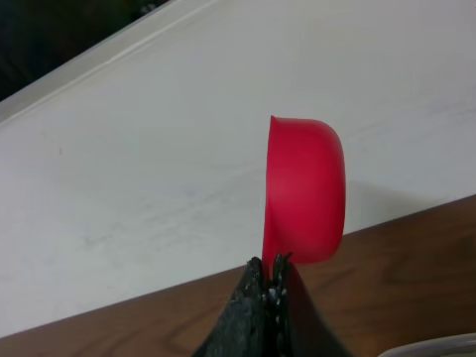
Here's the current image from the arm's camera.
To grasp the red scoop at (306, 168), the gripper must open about 2.5 centimetres.
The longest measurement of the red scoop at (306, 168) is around 4.8 centimetres.
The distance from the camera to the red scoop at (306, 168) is 10.0 centimetres.
